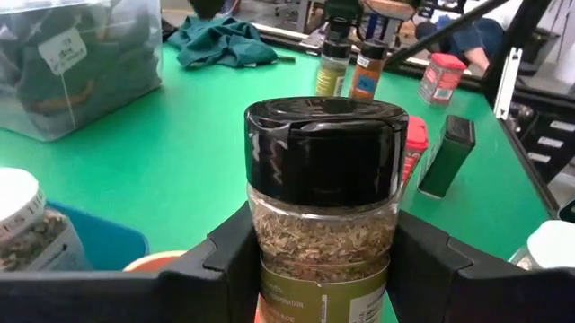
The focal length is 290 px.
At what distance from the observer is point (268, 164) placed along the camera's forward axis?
0.069m

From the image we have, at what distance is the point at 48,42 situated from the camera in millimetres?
300

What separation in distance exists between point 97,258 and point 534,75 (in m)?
5.200

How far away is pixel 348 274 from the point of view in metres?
0.073

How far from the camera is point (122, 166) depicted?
1.074 feet

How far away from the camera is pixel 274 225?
0.073 m

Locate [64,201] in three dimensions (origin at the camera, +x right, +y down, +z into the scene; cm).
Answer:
(-21.8, 3.6, 27.8)

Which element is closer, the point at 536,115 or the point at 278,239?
the point at 278,239

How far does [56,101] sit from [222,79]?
0.274 m

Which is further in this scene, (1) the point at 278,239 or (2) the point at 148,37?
(2) the point at 148,37

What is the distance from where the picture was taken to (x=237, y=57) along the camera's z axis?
1.967 ft

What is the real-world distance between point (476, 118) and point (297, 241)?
606 millimetres

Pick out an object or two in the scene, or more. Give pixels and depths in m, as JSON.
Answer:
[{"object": "black lid", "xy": [325, 154], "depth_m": 0.064}]

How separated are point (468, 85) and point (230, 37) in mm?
556

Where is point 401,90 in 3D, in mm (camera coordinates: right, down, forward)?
(236, -159, 618)

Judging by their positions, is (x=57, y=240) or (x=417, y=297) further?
(x=57, y=240)

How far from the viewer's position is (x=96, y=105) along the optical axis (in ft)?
1.260

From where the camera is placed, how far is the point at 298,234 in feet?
0.232
